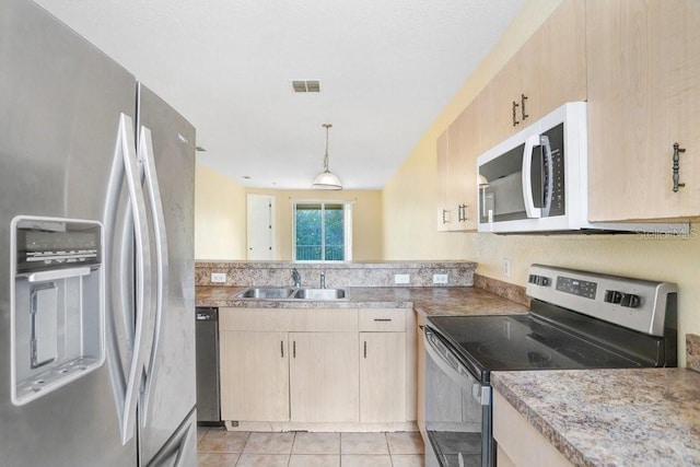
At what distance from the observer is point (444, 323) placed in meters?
1.58

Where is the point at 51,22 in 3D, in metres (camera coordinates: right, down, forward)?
(-0.57, -0.40, 0.63)

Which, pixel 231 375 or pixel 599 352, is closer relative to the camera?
pixel 599 352

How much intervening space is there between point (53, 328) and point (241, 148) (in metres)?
4.19

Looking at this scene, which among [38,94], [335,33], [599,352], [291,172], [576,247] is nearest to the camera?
[38,94]

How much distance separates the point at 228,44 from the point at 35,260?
1957mm

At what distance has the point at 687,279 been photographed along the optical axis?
97cm

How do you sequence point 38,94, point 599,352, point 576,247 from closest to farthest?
1. point 38,94
2. point 599,352
3. point 576,247

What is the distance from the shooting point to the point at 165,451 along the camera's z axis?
41.4 inches

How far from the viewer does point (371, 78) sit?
2502 millimetres

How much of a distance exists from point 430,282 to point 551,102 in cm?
174

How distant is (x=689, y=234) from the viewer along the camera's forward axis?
36.7 inches

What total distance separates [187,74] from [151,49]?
33 cm

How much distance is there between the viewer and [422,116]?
3291 millimetres

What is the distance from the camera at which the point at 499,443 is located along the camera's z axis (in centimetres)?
97

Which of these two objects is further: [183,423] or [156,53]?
[156,53]

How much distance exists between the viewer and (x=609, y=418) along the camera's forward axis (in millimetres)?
735

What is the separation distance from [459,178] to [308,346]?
143 centimetres

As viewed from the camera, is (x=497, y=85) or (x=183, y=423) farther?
(x=497, y=85)

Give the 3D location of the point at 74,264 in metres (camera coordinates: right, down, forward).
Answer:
(-0.56, 0.06, 0.67)

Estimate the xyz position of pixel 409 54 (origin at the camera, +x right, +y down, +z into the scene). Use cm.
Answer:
(39, -119, 218)

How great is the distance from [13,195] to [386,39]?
2016mm

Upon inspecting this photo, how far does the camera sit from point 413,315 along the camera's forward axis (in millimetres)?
2125
